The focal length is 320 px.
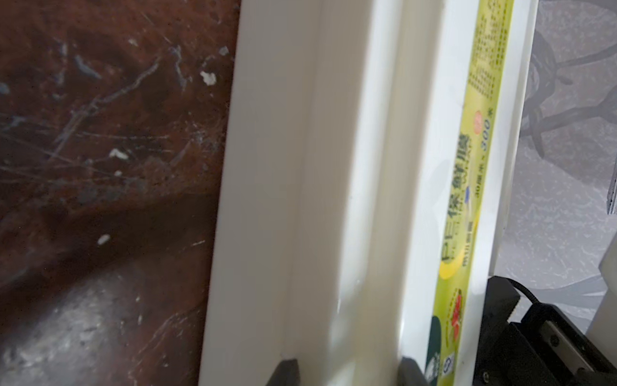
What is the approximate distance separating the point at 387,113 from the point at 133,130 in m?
0.08

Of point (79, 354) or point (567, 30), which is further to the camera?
point (567, 30)

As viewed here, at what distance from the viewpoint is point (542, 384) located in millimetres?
157

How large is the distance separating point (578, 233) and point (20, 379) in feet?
2.65

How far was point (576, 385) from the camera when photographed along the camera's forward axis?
0.14 m

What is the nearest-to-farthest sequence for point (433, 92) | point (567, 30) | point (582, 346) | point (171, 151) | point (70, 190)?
point (433, 92), point (70, 190), point (171, 151), point (582, 346), point (567, 30)

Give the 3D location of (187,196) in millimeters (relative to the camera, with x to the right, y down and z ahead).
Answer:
(-45, 1, 130)

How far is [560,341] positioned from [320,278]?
15.8cm

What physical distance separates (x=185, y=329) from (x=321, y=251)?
7.7 centimetres

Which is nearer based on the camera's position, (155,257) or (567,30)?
(155,257)

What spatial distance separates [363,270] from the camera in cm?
9.3

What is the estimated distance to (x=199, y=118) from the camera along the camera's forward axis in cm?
13.0

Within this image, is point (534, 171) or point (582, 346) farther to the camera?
point (534, 171)

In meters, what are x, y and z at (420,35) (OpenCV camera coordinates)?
(0.030, -0.039, 0.082)

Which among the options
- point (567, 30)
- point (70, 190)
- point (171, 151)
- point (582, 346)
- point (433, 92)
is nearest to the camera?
point (433, 92)

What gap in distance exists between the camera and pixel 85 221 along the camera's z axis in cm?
10.7

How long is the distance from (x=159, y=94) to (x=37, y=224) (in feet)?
0.17

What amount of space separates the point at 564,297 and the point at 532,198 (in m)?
0.21

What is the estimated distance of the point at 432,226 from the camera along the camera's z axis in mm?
96

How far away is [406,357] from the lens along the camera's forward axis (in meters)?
0.09

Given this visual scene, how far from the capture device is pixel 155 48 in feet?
0.38

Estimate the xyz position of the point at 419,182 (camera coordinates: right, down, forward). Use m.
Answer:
(0.031, -0.003, 0.088)

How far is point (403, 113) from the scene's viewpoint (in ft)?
0.28
